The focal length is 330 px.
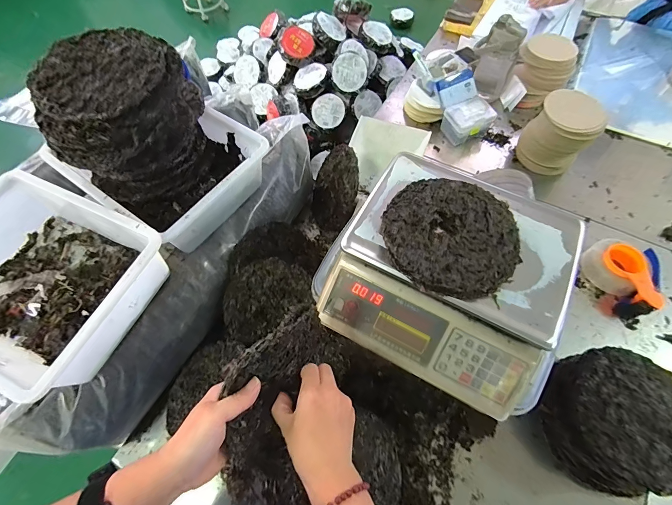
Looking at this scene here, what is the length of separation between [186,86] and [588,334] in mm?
1001

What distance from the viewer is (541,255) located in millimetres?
496

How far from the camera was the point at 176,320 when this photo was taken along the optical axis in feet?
2.072

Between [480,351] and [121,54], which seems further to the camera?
[121,54]

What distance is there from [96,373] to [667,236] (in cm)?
125.3

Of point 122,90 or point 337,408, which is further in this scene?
point 122,90

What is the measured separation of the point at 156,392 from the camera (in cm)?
63.2

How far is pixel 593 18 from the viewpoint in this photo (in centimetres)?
125.0

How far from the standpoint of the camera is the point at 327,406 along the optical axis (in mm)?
351

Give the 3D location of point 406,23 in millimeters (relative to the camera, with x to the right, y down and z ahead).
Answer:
(487, -1572, 2298)

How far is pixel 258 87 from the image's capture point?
161.4 cm

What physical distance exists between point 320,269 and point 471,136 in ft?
2.163

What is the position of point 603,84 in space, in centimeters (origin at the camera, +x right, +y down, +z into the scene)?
(92.9, -58.2, 115.9)

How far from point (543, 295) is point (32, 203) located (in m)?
0.895

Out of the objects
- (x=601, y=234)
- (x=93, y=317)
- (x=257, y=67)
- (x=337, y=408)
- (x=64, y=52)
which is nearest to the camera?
(x=337, y=408)

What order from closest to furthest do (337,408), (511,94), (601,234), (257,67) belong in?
(337,408), (601,234), (511,94), (257,67)

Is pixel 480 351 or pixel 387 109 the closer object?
pixel 480 351

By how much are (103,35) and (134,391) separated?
0.602 m

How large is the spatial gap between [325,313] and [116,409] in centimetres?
39.6

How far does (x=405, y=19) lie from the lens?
2.292 m

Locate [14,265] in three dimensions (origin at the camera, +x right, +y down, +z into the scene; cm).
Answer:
(-60.3, 2.4, 62.5)

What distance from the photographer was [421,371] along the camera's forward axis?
1.672ft

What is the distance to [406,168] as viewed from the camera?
57.7 cm
